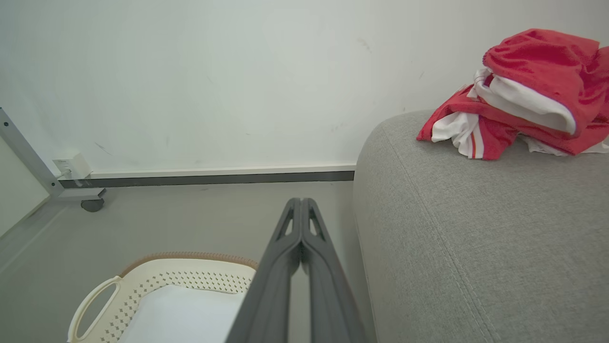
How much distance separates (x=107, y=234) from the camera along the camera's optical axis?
711 millimetres

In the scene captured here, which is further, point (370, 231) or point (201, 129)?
point (201, 129)

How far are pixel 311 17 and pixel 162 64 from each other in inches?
16.56

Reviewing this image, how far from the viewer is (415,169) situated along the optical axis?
31.3 cm

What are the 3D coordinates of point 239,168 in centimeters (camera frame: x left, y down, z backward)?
(22.7, -7.3, -82.0)

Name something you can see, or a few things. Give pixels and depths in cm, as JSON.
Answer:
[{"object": "basket", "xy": [181, 273], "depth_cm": 47.6}, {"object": "seat", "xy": [476, 238], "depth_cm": 21.1}]

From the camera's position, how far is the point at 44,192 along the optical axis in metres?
0.732

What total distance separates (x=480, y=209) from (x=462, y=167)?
7.1 centimetres

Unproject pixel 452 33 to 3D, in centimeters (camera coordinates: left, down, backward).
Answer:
(-36.3, -38.0, -54.3)

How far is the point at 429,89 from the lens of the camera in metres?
0.630

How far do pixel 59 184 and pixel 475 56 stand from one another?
1.338 metres

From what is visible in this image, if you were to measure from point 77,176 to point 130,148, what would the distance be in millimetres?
255

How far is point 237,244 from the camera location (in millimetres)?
649

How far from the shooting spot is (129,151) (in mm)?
805

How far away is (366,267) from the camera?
0.420m

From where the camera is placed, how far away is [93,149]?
808mm

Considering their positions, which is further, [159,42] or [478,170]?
[159,42]

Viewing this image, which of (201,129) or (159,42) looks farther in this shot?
(201,129)
